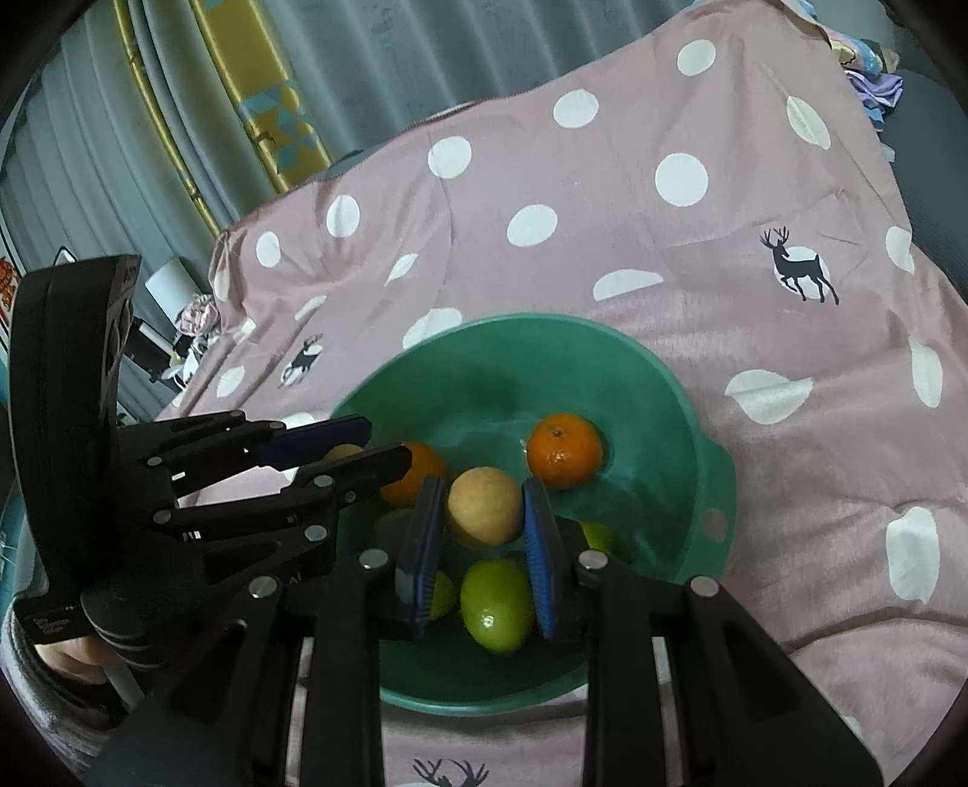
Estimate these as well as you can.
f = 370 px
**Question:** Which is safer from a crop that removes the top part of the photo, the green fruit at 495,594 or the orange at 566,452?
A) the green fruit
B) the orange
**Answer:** A

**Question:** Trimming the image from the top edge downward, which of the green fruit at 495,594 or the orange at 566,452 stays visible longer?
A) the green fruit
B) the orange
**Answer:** A

